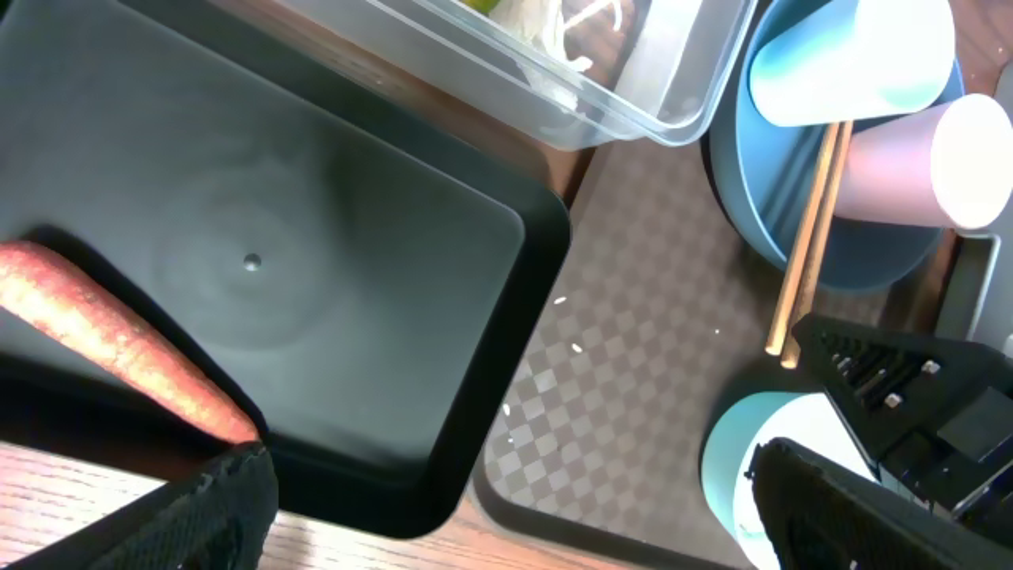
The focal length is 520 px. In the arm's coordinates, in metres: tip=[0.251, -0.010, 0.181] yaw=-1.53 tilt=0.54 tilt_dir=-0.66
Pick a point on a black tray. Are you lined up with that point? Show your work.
Black tray: at (325, 246)
Going straight down, the gripper lands at: (379, 330)
Gap right in the picture ≈ -0.027 m
Gap up in the picture ≈ 0.043 m
Picture right, in the arm's axes = (cos(yaw), sin(yaw)) = (cos(-1.53), sin(-1.53)) = (0.041, -0.999)
Picture up, in the arm's axes = (-sin(yaw), cos(yaw)) = (0.999, 0.041)
Move = gap right · picture right + gap up · picture up = -0.027 · (0.041, -0.999) + 0.043 · (0.999, 0.041) = (0.042, 0.029) m
Target = tip + move = (0.251, -0.010) + (0.042, 0.029) = (0.293, 0.019) m
Distance to move = √(0.042² + 0.029²) = 0.051 m
Lined up (within 0.02 m)? 0.051 ≥ 0.02, so no
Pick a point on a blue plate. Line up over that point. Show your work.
Blue plate: at (765, 152)
Going straight down, the gripper lands at: (379, 330)
Gap right in the picture ≈ 0.254 m
Gap up in the picture ≈ 0.112 m
Picture right, in the arm's axes = (cos(yaw), sin(yaw)) = (cos(-1.53), sin(-1.53)) = (0.041, -0.999)
Picture up, in the arm's axes = (-sin(yaw), cos(yaw)) = (0.999, 0.041)
Move = gap right · picture right + gap up · picture up = 0.254 · (0.041, -0.999) + 0.112 · (0.999, 0.041) = (0.122, -0.249) m
Target = tip + move = (0.251, -0.010) + (0.122, -0.249) = (0.373, -0.259) m
Distance to move = √(0.122² + (-0.249)²) = 0.277 m
Already lined up (within 0.02 m)? 0.277 ≥ 0.02, so no
